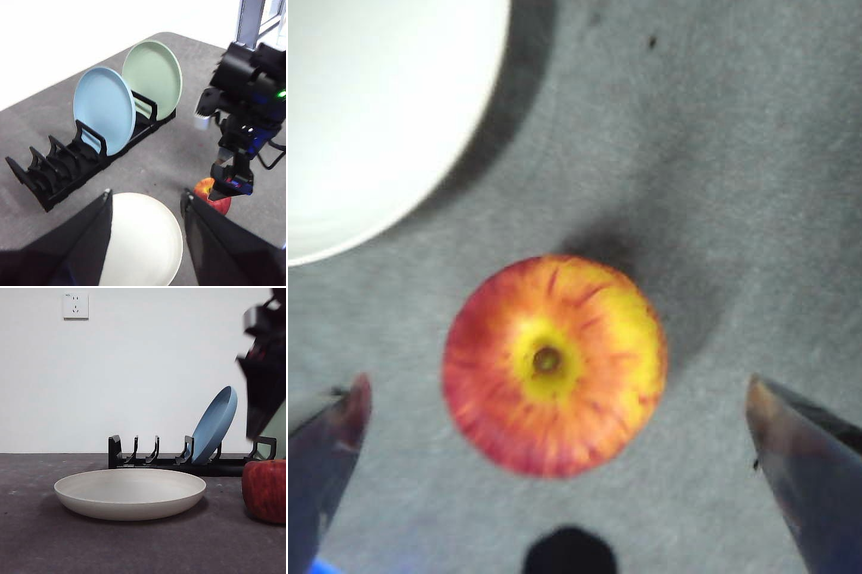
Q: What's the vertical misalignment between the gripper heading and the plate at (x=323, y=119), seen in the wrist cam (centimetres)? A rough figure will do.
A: up 5 cm
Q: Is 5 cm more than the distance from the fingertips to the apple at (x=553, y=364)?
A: yes
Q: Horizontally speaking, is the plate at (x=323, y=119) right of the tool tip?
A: no
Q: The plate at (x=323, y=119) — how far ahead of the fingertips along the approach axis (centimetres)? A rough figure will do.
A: about 12 cm
